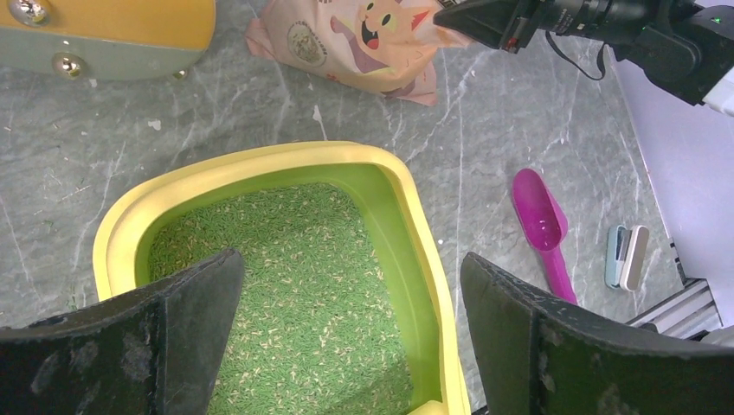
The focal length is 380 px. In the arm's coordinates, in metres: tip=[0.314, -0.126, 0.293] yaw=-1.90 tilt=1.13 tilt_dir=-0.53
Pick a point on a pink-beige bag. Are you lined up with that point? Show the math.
Pink-beige bag: at (365, 43)
Going straight down, the gripper lands at: (263, 272)
Gap right in the image ≈ 0.083 m
Gap up in the image ≈ 0.245 m
Image right, in the arm's axes = (cos(yaw), sin(yaw)) = (cos(-1.90), sin(-1.90)) = (-0.323, -0.946)
Image up, in the arm's axes = (-sin(yaw), cos(yaw)) = (0.946, -0.323)
Move = gap right · image right + gap up · image up = 0.083 · (-0.323, -0.946) + 0.245 · (0.946, -0.323) = (0.205, -0.158) m
Goal = tip + move = (0.314, -0.126) + (0.205, -0.158) = (0.519, -0.284) m
Length of the move = √(0.205² + (-0.158)²) = 0.259 m
Lined up (within 0.02 m)? 0.259 ≥ 0.02, so no
